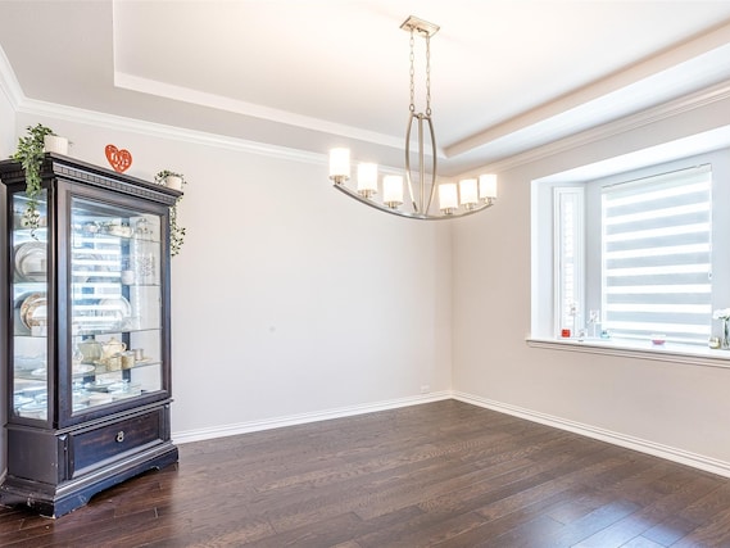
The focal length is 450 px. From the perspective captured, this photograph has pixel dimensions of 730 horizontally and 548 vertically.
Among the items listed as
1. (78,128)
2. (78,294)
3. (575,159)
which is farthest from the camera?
(575,159)

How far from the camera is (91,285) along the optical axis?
9.85 feet

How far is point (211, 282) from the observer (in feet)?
13.0

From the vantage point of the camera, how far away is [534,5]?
2.43 metres

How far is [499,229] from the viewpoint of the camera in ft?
15.9

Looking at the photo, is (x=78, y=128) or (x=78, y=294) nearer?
(x=78, y=294)

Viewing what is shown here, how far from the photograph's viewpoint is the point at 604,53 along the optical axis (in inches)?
114

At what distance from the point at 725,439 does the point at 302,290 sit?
11.6 feet

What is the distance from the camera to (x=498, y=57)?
2.95m

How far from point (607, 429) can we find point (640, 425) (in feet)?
0.97

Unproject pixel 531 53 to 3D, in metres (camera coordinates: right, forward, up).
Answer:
(1.08, 2.90, 1.42)

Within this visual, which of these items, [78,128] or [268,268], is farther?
[268,268]

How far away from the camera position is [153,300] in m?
3.42

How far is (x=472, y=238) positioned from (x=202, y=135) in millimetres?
3048

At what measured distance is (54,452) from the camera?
2627 millimetres

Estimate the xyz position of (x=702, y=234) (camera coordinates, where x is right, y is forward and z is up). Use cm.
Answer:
(276, 366, 33)

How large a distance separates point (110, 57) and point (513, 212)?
3722 mm

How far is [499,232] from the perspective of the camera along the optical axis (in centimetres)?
486

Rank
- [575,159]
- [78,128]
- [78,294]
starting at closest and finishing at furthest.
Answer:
[78,294] → [78,128] → [575,159]

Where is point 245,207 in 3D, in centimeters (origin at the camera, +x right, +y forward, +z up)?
(-110, 417, 62)

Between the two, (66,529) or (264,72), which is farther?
(264,72)

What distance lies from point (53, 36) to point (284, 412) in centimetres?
333

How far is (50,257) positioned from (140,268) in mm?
722
